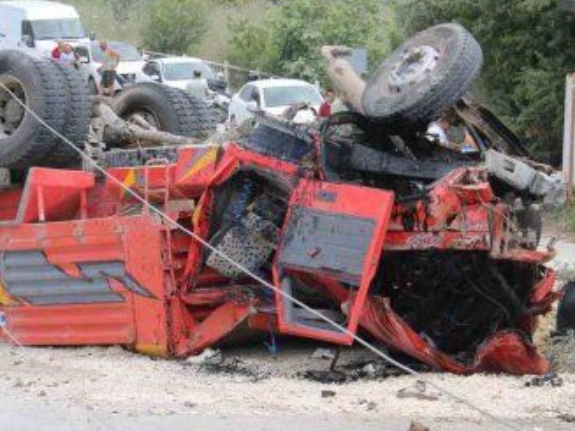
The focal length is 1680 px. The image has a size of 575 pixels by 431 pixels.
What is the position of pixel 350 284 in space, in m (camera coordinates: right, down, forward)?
(0.40, 0.44, 10.73)

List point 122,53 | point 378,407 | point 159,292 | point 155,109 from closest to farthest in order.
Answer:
point 378,407 < point 159,292 < point 155,109 < point 122,53

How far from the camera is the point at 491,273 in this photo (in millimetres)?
11669

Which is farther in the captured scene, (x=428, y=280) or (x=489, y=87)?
(x=489, y=87)

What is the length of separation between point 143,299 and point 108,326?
45cm

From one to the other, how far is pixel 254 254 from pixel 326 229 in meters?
0.86

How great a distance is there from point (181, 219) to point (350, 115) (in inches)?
57.4

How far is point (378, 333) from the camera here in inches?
441

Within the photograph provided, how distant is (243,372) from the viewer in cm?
1170

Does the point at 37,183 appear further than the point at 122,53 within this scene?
No

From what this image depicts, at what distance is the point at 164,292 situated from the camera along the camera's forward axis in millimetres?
11818

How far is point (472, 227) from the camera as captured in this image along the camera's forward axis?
1077 centimetres

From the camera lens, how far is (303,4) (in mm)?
38735

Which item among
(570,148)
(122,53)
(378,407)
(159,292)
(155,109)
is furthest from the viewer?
(122,53)

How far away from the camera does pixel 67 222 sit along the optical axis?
40.0ft

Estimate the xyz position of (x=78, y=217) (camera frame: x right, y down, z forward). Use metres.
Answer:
(-1.58, 0.01, 12.64)

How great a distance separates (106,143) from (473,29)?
1367 centimetres

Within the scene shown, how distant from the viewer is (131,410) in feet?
33.6

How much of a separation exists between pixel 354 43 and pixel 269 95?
26.2 ft

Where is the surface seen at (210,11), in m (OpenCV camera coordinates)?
(-2.22, -5.85, 48.15)

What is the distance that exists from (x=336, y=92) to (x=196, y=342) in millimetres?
2027

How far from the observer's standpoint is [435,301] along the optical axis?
38.8ft

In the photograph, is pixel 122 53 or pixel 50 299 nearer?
pixel 50 299
